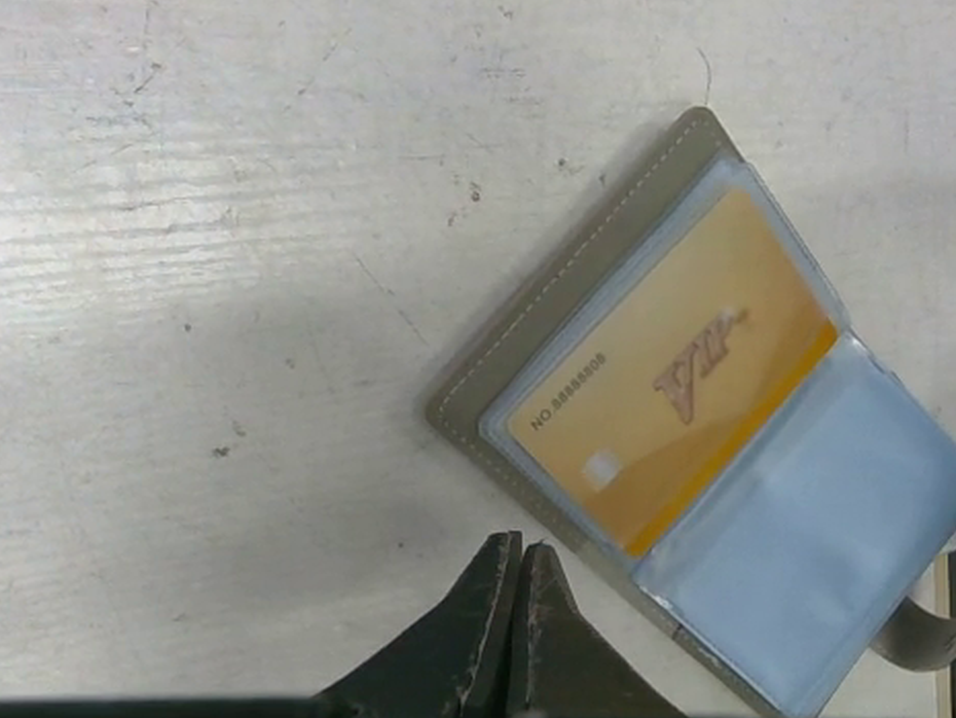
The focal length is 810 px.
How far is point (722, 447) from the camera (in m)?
0.218
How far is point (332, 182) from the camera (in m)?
0.183
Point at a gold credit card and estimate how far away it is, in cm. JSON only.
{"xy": [679, 375], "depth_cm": 21.0}
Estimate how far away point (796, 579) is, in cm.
22.8
